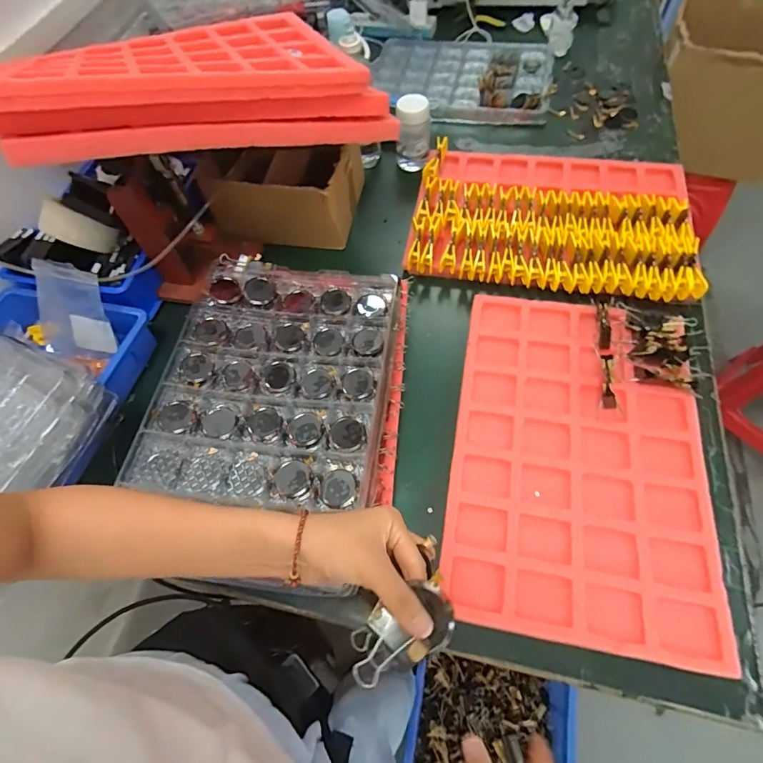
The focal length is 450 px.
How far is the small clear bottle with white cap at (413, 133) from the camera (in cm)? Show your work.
Edges: (413, 93), (414, 172)
Physical size ≈ 16.4 cm
Apparent size = √((414 - 413)² + (172 - 93)²) = 79 px
Distance = focal length · physical size / apparent size = 450 · 16.4 / 79 = 93.4 cm
